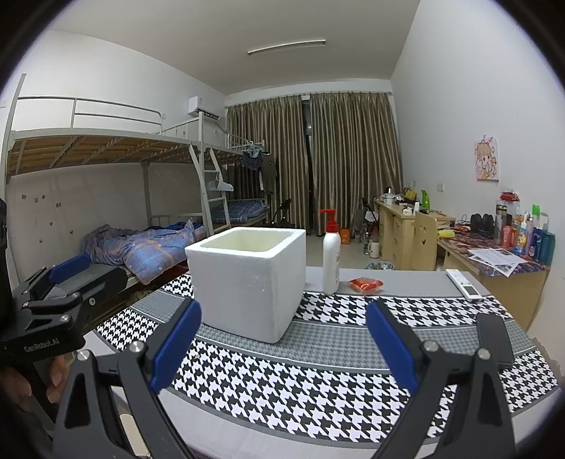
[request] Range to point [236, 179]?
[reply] I'd estimate 4.21 m.
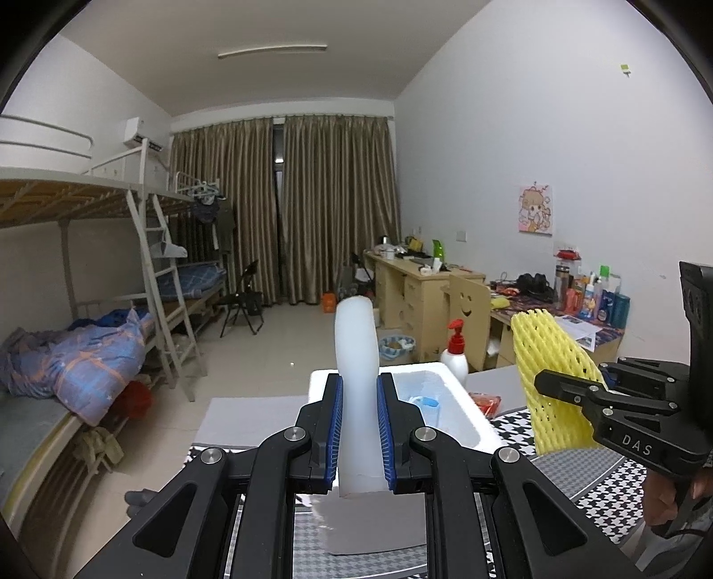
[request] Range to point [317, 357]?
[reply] I'd estimate 2.31 m.
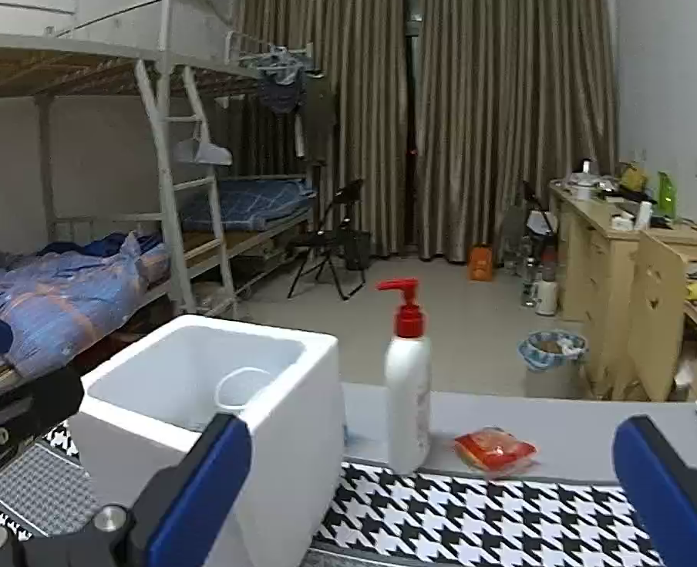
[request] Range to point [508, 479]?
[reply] I'd estimate 0.43 m.
